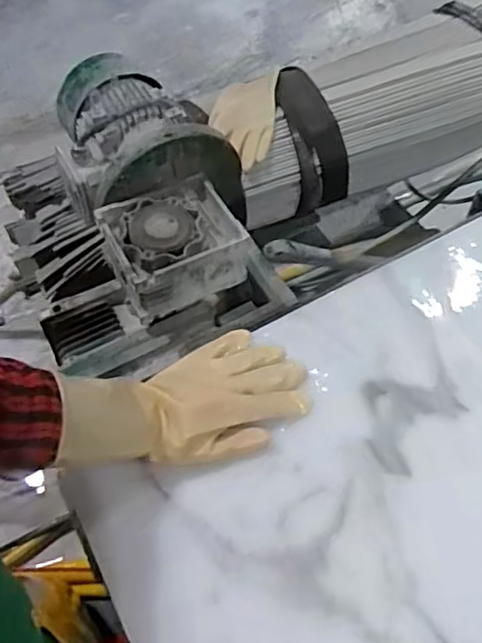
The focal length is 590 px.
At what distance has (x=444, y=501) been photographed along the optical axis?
1.923 feet

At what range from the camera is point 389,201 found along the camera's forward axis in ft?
4.23

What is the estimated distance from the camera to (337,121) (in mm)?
961

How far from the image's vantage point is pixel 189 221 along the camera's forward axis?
0.68 m

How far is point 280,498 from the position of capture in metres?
0.59

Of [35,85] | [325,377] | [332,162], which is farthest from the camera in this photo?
[35,85]

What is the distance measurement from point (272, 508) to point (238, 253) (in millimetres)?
275

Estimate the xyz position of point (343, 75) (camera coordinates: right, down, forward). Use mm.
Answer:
(177, -425, 986)

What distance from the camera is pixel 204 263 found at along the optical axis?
0.67m

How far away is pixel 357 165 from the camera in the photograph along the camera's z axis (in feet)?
3.19

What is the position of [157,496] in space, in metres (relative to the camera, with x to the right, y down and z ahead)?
(-0.080, 0.167, 0.587)

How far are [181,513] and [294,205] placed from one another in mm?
579

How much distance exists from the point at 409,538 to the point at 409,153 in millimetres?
671

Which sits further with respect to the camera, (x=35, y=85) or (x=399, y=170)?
(x=35, y=85)

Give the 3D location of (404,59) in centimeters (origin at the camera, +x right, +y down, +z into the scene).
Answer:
(28.6, -45.8, 99.5)

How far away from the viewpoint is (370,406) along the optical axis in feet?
2.09

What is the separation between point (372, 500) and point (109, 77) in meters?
0.61

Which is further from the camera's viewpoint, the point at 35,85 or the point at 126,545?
the point at 35,85

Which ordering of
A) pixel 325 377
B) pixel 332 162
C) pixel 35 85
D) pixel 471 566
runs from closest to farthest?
pixel 471 566 < pixel 325 377 < pixel 332 162 < pixel 35 85

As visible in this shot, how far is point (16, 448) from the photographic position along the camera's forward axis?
0.45 m

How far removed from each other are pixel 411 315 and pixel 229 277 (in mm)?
219

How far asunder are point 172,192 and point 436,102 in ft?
1.76
